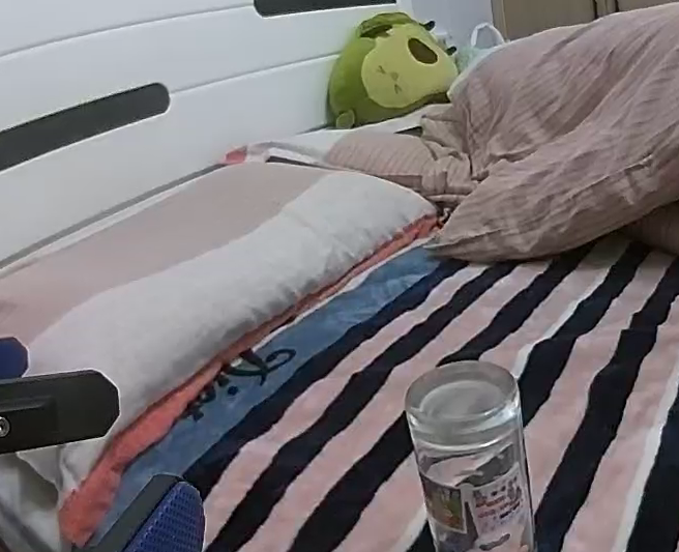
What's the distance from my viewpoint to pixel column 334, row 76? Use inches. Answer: 54
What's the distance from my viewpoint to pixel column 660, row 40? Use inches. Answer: 28
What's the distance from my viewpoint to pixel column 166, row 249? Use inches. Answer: 30
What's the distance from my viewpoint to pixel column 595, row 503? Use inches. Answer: 15
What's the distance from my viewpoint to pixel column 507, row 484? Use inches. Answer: 12
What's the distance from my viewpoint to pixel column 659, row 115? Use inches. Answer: 26
